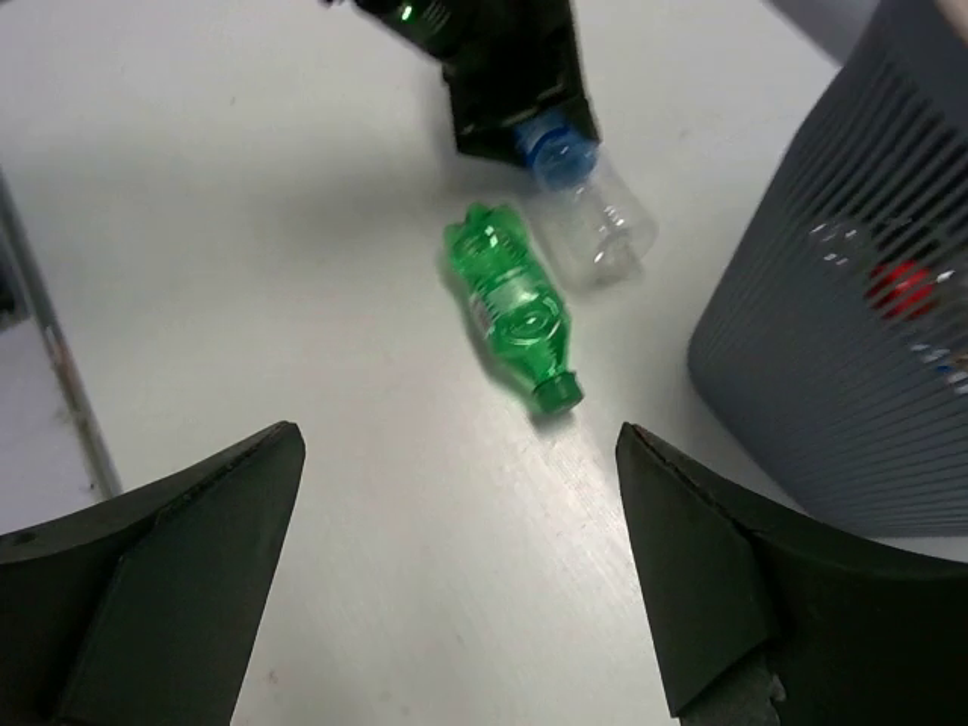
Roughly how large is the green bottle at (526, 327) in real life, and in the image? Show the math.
Physical span ≈ 16.2 cm
Endpoints: (468, 210), (567, 409)
Span in pixels = √((567 - 468)² + (409 - 210)²) = 222 px
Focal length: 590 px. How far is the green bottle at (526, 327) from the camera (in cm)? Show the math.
Distance from the camera = focal length · physical span / span in pixels = 590 · 16.2 / 222 = 43.1 cm
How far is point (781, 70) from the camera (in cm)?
54.0
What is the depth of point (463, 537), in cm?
39.9
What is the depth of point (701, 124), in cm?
51.9
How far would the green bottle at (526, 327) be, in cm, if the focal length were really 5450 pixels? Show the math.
Distance from the camera = focal length · physical span / span in pixels = 5450 · 16.2 / 222 = 397.7 cm
